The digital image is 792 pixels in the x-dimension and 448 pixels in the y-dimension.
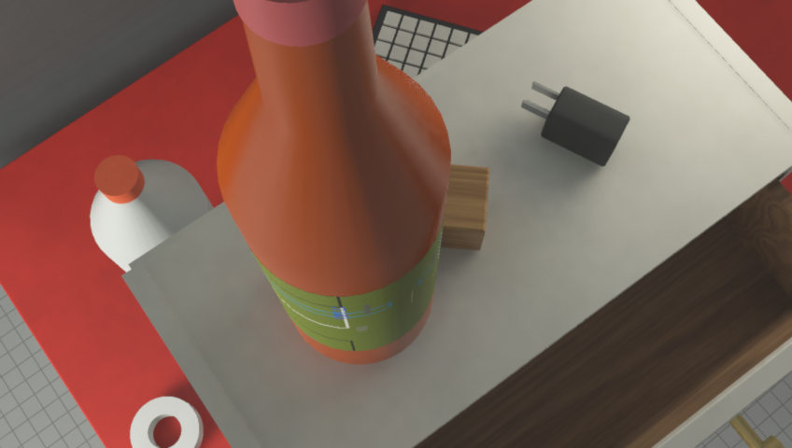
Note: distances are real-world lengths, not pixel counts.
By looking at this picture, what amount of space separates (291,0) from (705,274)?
1.501 ft

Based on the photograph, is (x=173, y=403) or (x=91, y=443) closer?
(x=173, y=403)

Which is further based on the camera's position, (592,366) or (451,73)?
(592,366)

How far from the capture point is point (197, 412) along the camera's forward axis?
861 mm

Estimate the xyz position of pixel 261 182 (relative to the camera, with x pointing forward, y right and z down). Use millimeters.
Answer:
(257, -39, -12)

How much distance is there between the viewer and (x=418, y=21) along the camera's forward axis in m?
0.98

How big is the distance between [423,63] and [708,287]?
0.48 metres

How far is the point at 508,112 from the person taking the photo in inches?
19.52

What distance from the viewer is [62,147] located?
3.115ft

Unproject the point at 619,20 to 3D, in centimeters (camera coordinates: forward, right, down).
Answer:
(51.3, 12.9, -11.8)

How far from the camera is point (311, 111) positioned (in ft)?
0.72

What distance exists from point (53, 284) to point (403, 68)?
42.7cm

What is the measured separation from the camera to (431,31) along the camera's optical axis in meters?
0.97

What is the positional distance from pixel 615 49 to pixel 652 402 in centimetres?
21.5

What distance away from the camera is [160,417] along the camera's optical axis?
0.85 metres

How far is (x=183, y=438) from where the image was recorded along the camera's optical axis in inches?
32.91

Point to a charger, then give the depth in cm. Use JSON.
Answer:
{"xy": [579, 123], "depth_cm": 46.3}

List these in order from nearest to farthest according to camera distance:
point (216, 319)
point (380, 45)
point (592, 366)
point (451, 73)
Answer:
point (216, 319) < point (451, 73) < point (592, 366) < point (380, 45)
